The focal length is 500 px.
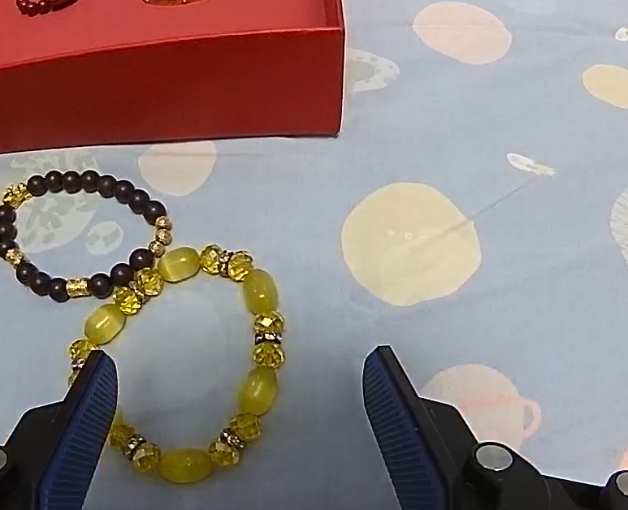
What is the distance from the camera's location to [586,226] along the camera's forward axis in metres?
0.165

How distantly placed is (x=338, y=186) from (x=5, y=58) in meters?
0.191

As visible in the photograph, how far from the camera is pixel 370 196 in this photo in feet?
0.564

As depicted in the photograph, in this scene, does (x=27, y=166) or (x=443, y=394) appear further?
(x=27, y=166)

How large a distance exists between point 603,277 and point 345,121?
111mm

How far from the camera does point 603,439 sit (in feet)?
0.430

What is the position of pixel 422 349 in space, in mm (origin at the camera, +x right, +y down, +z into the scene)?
(33, 28, 147)

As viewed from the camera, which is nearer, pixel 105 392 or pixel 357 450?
pixel 105 392

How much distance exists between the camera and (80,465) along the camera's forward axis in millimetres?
83

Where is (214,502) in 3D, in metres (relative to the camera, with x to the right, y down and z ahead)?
(-0.026, 0.069, 0.127)

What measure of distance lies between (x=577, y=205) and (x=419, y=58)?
0.091 m

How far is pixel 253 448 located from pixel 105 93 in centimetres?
12.5

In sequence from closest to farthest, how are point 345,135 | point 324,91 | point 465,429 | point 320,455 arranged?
point 465,429 < point 320,455 < point 324,91 < point 345,135

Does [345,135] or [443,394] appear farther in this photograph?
[345,135]

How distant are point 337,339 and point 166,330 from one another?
0.052m

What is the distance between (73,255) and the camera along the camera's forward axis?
16.3 centimetres

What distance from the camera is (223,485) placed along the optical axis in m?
0.129

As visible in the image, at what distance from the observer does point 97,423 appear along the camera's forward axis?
9.7 cm

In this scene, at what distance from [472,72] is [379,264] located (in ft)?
0.334

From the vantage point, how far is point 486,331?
0.489 feet

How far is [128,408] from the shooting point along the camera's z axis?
0.139m

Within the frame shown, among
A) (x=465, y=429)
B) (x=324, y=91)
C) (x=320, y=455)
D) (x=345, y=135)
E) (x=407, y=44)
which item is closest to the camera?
(x=465, y=429)

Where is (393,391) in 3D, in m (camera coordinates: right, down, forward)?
(0.017, 0.028, 0.100)
